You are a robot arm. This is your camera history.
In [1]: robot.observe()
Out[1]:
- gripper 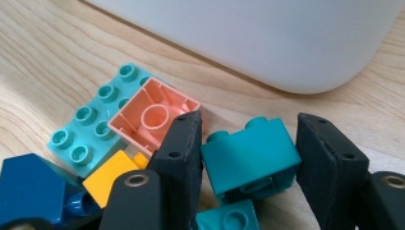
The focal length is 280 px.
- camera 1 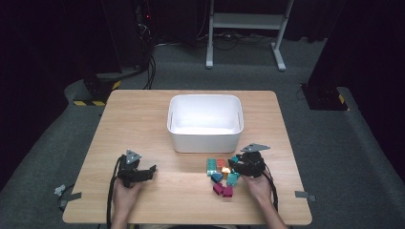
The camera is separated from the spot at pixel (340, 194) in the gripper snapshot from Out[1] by 69 mm.
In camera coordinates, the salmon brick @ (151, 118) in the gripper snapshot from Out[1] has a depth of 131 mm.
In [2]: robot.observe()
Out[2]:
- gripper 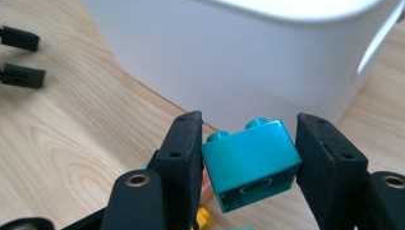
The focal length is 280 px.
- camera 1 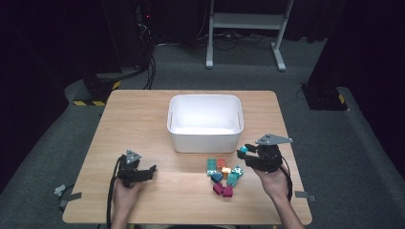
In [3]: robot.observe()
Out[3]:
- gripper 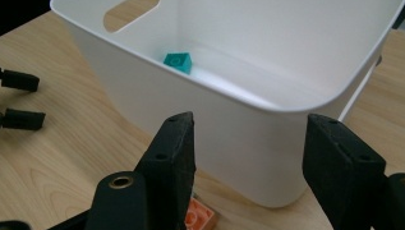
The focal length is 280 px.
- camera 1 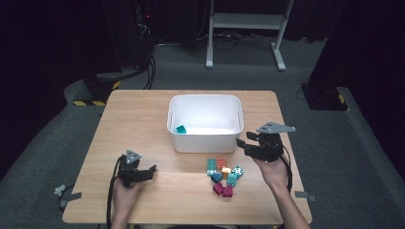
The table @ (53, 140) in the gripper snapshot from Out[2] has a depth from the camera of 296 mm.
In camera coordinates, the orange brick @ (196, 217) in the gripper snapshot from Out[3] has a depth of 235 mm.
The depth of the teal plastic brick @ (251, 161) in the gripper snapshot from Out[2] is 91 mm.
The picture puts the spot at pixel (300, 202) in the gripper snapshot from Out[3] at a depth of 249 mm.
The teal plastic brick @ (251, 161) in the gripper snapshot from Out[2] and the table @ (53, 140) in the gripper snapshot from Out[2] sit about 266 mm from each other.
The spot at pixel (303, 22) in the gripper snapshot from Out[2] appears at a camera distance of 113 mm.
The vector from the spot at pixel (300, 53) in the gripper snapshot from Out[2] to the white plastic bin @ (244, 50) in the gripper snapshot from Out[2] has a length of 31 mm.
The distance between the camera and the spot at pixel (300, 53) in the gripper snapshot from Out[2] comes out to 127 mm.
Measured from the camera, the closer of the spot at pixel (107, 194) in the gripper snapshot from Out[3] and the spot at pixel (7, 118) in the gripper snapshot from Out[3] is the spot at pixel (107, 194) in the gripper snapshot from Out[3].
